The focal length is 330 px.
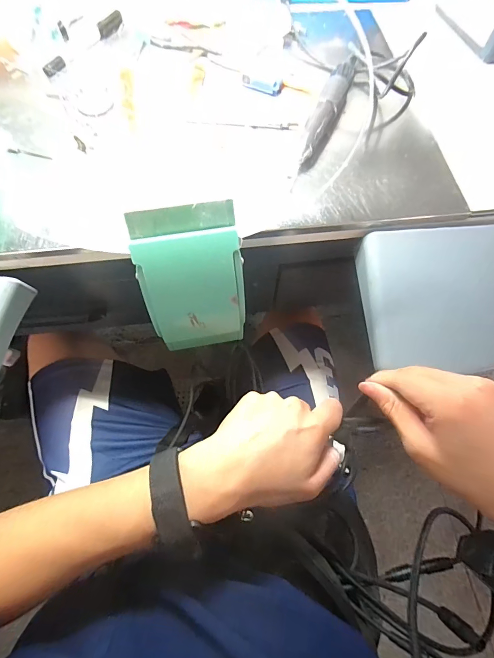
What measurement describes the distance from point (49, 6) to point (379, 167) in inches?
17.04

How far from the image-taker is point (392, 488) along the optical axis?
98.1 cm

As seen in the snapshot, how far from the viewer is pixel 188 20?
0.429m

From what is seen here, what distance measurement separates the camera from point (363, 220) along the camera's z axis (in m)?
0.325

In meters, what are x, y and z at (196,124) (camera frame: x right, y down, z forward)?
(-0.055, -0.222, 0.360)

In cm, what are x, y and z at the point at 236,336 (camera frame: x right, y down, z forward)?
(-1.1, 0.8, 33.4)

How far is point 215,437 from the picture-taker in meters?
0.270

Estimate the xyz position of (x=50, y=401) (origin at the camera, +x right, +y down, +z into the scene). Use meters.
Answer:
(-0.294, 0.109, 0.497)

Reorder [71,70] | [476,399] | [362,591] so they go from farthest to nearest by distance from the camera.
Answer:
1. [71,70]
2. [362,591]
3. [476,399]

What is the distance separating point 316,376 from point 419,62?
1.443 feet

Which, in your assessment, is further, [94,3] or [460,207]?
[94,3]

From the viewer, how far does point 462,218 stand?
333 mm

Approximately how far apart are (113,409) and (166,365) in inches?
6.02

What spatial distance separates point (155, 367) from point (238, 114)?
1.416ft

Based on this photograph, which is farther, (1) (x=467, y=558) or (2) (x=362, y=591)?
(2) (x=362, y=591)

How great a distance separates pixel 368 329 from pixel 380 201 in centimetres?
12.8

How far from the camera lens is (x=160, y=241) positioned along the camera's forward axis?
224 mm

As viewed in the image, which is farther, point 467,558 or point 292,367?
point 292,367

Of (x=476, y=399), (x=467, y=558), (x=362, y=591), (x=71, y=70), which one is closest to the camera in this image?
(x=476, y=399)

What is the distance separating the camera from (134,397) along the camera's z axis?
0.601m

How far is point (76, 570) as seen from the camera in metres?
0.232

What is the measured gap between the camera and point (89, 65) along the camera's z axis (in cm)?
39.1

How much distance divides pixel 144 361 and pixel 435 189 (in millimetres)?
513
